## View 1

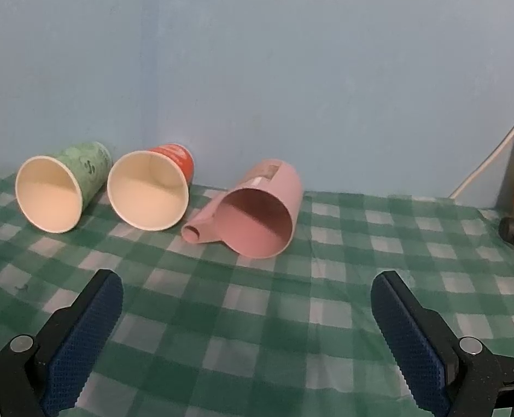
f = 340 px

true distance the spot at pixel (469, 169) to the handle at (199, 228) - 38 cm
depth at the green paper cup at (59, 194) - 36 cm
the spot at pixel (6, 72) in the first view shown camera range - 37 cm
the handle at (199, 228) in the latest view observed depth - 32 cm
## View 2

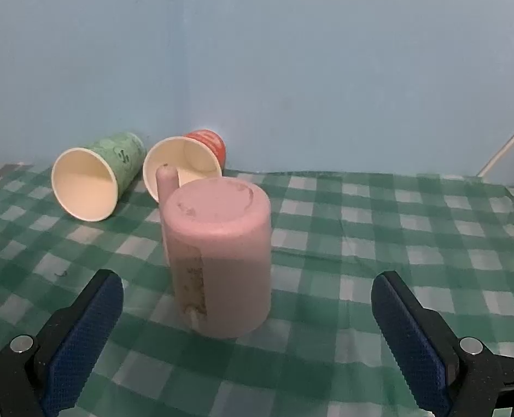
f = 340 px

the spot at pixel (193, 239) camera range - 19 cm
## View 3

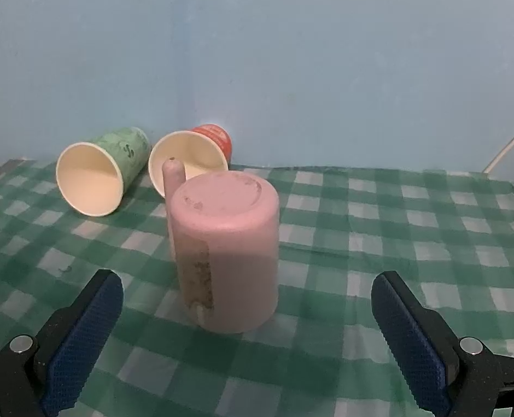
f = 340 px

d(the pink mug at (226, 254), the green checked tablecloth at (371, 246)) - 17 cm
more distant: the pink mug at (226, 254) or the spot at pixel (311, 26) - the spot at pixel (311, 26)
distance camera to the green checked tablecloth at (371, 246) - 30 cm
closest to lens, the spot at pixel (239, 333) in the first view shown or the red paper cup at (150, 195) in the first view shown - the spot at pixel (239, 333) in the first view shown
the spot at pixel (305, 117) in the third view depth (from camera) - 41 cm
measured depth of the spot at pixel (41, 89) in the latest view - 43 cm
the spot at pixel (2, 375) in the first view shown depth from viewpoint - 5 cm
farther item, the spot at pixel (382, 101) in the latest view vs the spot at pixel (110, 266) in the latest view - the spot at pixel (382, 101) in the latest view
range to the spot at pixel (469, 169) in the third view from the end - 41 cm
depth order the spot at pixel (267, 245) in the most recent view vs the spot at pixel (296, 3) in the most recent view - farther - the spot at pixel (296, 3) in the most recent view
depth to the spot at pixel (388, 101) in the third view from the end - 38 cm
